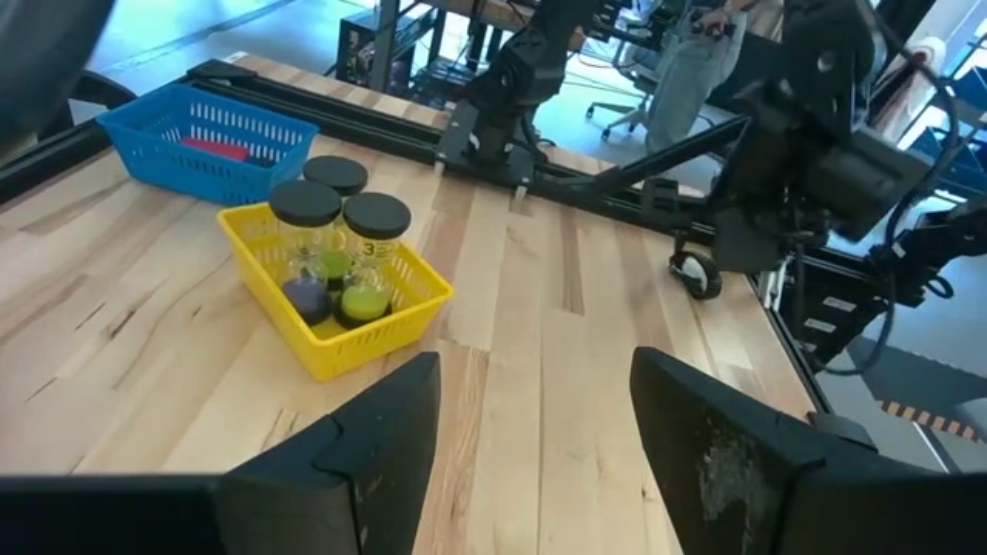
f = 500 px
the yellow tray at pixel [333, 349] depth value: 12.5 in
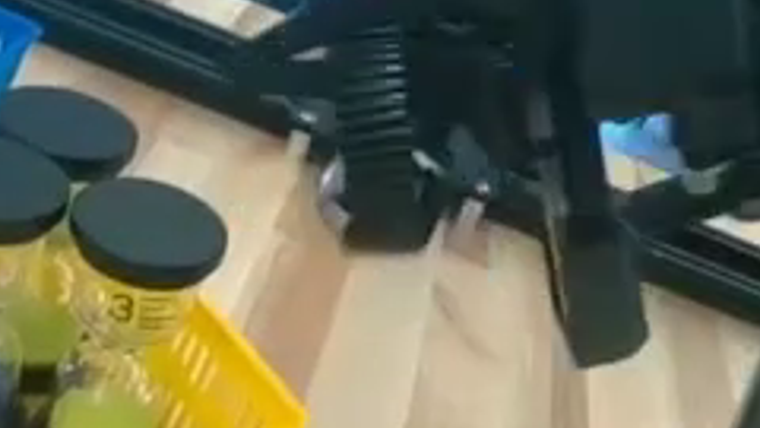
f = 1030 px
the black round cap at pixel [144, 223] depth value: 12.0 in
